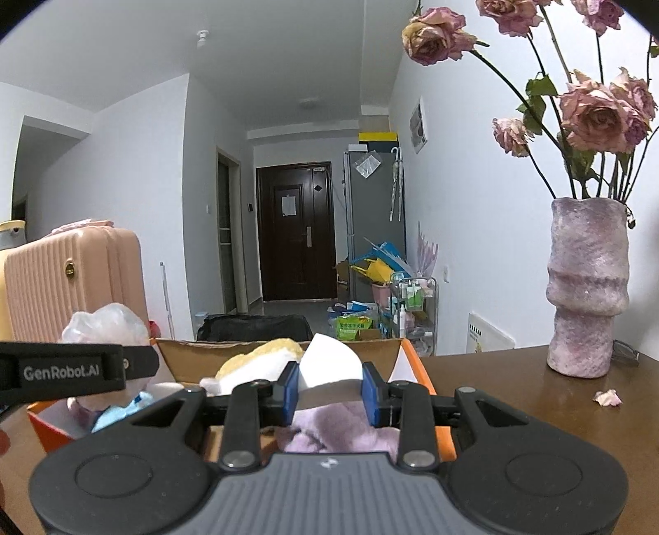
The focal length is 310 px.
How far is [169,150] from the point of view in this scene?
90.26 inches

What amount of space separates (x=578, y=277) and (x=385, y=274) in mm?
2146

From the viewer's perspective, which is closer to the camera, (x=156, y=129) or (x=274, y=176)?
(x=156, y=129)

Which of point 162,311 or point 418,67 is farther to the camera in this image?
point 162,311

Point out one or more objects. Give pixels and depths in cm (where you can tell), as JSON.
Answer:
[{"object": "white sponge-like block", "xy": [329, 364], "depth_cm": 14.1}, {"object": "fallen petal", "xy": [607, 397]}]

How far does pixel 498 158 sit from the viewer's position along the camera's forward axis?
0.900 m

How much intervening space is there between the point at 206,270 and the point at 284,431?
10.008 ft

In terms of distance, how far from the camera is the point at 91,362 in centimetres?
8.3

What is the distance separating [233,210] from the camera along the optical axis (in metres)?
3.836

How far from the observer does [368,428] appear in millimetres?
163

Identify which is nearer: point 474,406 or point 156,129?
point 474,406

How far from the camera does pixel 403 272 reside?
2203 millimetres

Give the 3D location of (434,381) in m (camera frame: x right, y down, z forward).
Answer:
(0.134, 0.109, 0.369)

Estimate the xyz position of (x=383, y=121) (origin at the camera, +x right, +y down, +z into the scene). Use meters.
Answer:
(0.621, -2.072, 3.159)

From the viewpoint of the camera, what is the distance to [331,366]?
0.141 m

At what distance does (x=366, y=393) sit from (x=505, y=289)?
3.441 ft

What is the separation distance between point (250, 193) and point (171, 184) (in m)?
2.024

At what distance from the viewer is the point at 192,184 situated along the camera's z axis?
2.553 m
